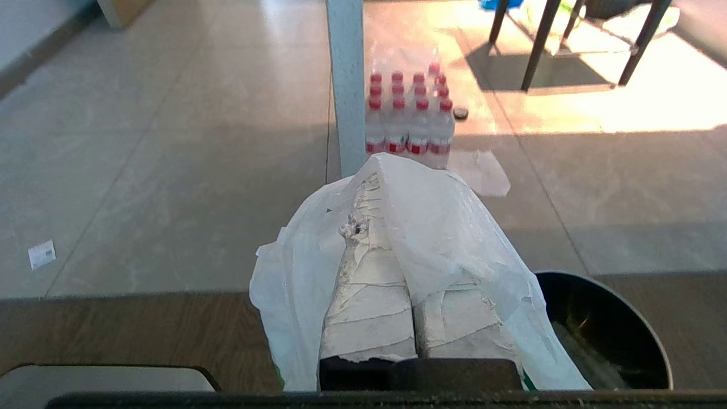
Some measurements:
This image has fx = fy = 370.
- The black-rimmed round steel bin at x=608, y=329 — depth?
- 51.2 cm
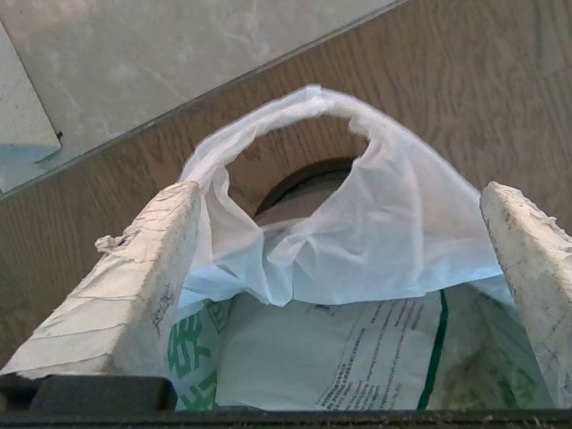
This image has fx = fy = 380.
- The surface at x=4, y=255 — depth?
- 49.1 cm
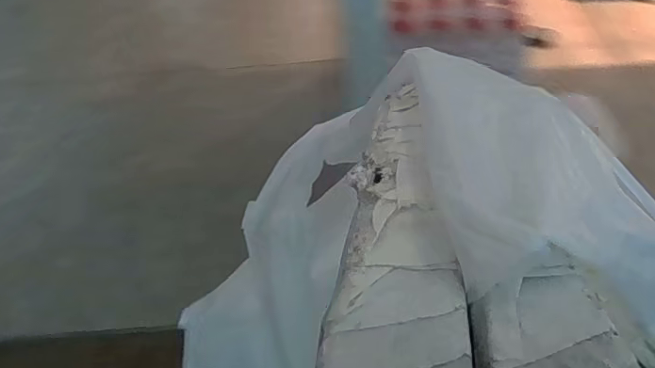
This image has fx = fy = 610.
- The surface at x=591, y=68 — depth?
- 119.9 cm
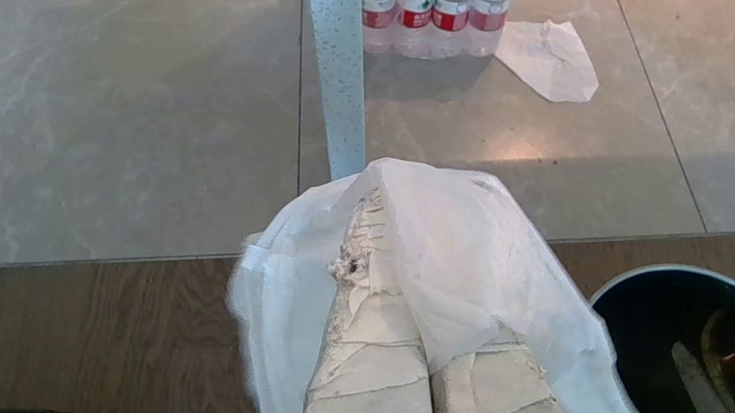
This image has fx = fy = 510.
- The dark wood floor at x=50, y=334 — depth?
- 69.2 cm
